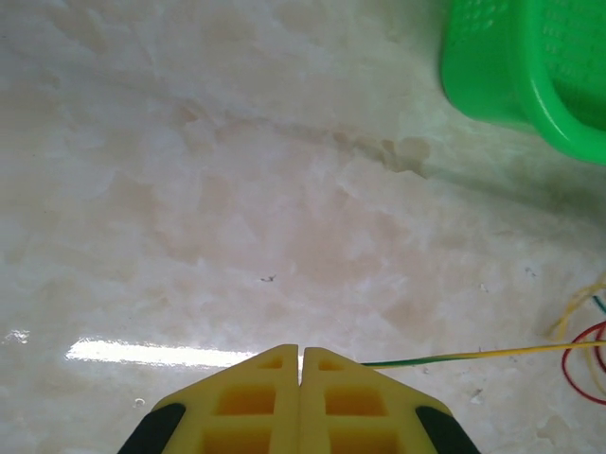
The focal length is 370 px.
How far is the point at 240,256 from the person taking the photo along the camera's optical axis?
9.03 inches

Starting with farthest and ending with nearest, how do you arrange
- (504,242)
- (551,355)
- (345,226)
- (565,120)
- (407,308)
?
(551,355)
(504,242)
(407,308)
(345,226)
(565,120)

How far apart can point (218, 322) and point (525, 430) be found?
1.010 feet

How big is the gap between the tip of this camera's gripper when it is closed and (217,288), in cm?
14.2

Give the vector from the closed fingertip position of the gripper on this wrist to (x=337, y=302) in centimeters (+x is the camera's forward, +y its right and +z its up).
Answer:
(16.2, 2.7, -1.5)

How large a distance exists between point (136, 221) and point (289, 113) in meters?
0.110

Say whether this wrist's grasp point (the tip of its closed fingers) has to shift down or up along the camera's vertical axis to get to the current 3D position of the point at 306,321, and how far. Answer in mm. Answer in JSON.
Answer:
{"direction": "down", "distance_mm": 27}

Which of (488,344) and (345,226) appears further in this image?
(488,344)

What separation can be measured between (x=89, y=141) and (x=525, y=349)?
368mm

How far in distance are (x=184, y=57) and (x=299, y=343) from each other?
18.9 centimetres

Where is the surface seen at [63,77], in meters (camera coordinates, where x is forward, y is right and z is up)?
(0.187, -0.118, 0.078)

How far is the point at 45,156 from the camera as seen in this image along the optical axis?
0.620 ft

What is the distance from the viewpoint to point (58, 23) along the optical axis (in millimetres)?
184

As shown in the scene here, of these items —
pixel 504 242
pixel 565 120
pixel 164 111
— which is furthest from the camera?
pixel 504 242

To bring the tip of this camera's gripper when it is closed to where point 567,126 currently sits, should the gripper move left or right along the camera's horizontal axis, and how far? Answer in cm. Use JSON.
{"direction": "right", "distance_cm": 12.8}

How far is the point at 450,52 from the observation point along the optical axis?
0.242 m

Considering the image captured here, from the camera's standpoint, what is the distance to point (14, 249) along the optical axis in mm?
190

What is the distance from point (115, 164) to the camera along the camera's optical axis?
200mm

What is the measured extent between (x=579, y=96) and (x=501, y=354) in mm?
223

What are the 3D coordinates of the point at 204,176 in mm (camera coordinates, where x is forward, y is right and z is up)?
(216, -53, 31)

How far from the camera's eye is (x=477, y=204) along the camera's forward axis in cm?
28.6

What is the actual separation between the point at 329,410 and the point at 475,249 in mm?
258

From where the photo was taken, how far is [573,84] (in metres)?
0.298

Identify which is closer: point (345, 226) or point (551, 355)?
point (345, 226)

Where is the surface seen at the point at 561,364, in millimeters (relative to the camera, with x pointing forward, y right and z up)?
(344, 248, -126)

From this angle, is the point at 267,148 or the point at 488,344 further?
the point at 488,344

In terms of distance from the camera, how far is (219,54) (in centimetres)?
21.1
